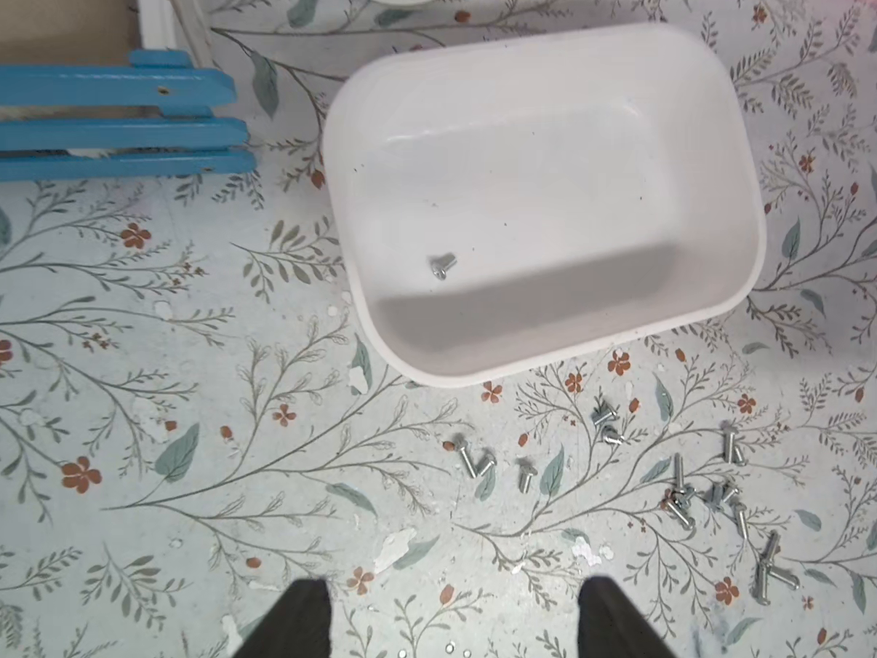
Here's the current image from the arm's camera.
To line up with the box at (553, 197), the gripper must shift right.
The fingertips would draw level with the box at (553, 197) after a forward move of 0.264 m.
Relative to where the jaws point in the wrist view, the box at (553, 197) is 0.013 m up.
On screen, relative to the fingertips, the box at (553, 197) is higher.
